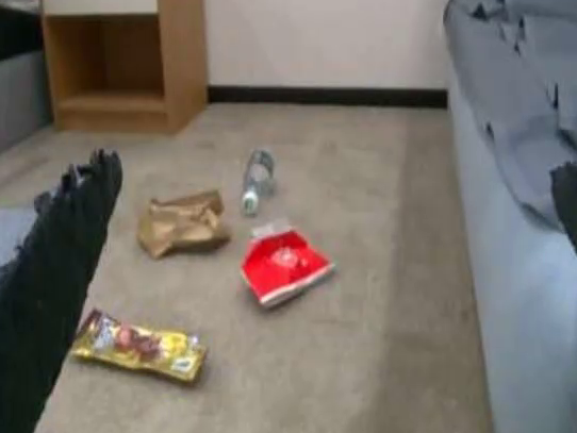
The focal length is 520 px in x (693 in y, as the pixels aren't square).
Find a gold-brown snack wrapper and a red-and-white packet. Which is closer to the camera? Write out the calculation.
Gold-brown snack wrapper: at (181, 223), depth ≈ 97.5 cm
Red-and-white packet: at (280, 266), depth ≈ 85.3 cm
Depths: 85.3 < 97.5
Answer: red-and-white packet
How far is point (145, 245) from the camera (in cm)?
97.8
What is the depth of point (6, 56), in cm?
152.4
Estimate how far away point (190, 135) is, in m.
1.546
